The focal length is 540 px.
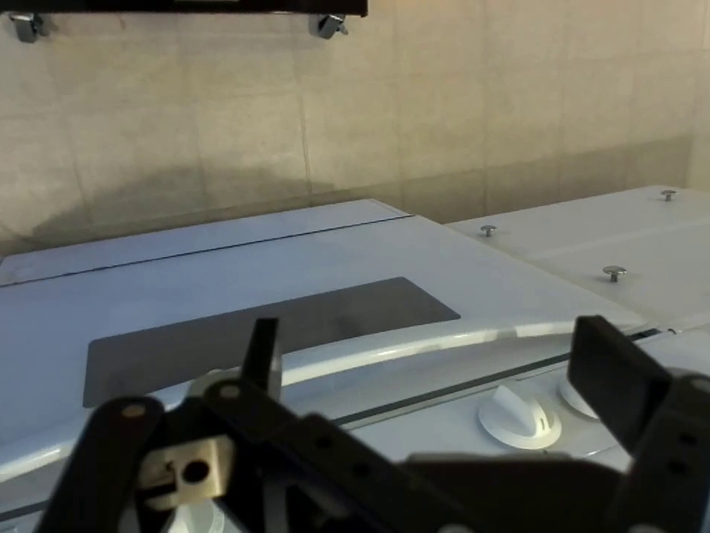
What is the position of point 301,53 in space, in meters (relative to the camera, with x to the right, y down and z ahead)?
(-0.111, -0.438, 1.114)

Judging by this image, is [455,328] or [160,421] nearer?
[160,421]

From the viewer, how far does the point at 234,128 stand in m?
1.101

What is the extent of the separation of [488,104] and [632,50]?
0.441 metres

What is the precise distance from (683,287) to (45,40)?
1113 millimetres

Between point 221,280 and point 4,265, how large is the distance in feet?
1.413

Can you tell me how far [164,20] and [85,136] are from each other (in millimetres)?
264

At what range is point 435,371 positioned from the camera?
0.491 meters

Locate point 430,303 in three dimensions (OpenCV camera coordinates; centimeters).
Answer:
(8.7, 4.3, 64.0)

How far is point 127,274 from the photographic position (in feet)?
2.603

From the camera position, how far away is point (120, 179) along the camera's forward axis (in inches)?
41.08

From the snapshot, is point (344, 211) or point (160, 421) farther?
point (344, 211)

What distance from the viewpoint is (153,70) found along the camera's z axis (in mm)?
1016

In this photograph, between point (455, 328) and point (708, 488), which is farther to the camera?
point (455, 328)

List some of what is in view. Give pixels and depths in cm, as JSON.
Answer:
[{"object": "white knob", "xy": [519, 417], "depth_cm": 39.9}, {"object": "oven door handle", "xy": [384, 353], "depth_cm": 44.0}]

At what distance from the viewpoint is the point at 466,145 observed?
1.320 meters

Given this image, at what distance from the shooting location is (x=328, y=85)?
1.153m

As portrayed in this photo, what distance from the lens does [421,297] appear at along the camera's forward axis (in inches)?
25.79
